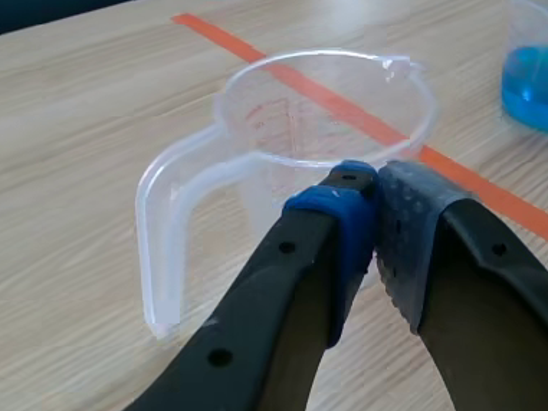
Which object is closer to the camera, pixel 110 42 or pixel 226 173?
pixel 226 173

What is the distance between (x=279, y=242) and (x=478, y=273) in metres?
0.031

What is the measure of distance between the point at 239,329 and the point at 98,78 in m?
0.413

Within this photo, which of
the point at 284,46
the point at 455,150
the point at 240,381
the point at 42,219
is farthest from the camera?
the point at 284,46

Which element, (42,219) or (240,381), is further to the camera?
(42,219)

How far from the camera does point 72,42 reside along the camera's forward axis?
1.643 feet

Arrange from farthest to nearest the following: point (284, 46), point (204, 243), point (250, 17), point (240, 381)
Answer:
point (250, 17) → point (284, 46) → point (204, 243) → point (240, 381)

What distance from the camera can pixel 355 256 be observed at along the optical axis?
0.108 meters

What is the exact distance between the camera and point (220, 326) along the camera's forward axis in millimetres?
73

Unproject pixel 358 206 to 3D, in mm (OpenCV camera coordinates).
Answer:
(16, 0, 106)

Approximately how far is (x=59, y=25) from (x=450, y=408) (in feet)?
1.562

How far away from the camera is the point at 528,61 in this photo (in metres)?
0.340

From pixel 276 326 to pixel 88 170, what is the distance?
1.005 ft

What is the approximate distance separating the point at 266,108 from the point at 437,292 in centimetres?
19.3

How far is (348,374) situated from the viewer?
0.769 ft

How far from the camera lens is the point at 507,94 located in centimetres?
37.3

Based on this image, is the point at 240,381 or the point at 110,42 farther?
the point at 110,42

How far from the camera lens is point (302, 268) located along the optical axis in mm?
84

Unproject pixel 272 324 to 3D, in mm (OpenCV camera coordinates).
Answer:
(0, 15, 73)

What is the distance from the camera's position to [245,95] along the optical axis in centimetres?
26.4

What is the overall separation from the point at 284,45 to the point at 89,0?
0.245 m

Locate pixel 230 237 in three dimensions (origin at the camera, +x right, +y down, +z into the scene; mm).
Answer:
(-22, 17, 302)

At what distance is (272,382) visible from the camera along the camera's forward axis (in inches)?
2.65
